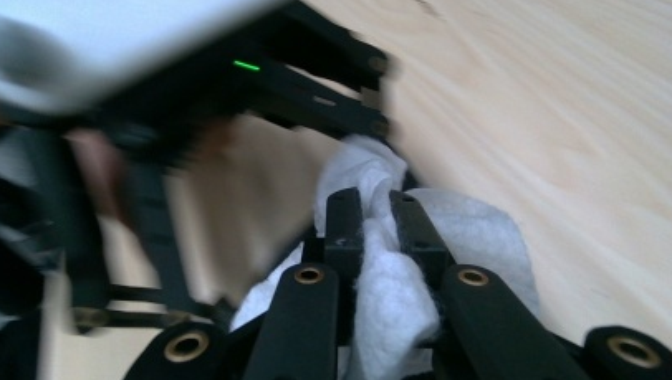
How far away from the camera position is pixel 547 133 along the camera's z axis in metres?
0.174

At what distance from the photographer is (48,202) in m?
0.088

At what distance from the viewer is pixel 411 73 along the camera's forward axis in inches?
8.52

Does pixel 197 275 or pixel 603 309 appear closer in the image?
pixel 603 309

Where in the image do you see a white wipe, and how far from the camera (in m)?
(470, 233), 0.092 m

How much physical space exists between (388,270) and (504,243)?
0.039m

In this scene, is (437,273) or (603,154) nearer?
(437,273)

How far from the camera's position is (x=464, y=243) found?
0.092 metres

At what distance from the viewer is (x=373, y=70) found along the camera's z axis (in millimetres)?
122

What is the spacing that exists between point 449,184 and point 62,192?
0.145 m

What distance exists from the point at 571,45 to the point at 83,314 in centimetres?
25.7

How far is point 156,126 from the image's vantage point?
0.097m

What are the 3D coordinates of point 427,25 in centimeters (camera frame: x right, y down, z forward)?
(6.1, -11.0, 24.1)

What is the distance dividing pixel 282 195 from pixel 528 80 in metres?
0.147

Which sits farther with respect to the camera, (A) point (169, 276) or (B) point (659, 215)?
(B) point (659, 215)

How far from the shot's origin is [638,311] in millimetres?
125

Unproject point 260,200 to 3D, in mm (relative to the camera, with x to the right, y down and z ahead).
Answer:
(-38, 5, 183)

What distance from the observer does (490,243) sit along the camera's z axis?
0.301 feet
